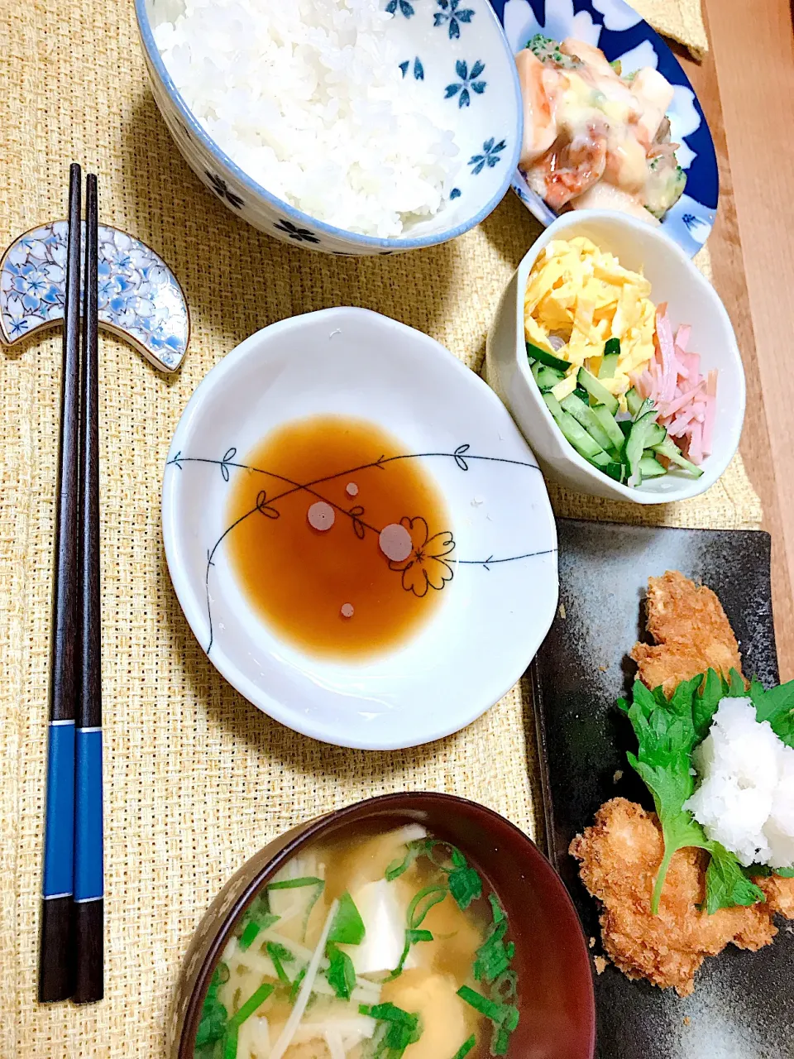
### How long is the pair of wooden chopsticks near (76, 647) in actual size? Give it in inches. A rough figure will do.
That's around 8 in.

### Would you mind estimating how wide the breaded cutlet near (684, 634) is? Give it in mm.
Maybe 31 mm.

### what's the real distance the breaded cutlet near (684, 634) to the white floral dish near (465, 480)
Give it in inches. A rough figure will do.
They're about 3 in apart.

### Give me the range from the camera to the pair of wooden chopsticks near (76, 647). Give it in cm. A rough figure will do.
Around 28 cm.

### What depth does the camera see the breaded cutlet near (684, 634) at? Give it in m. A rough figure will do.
About 0.35 m.

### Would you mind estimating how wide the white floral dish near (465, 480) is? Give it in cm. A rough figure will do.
Probably around 11 cm.

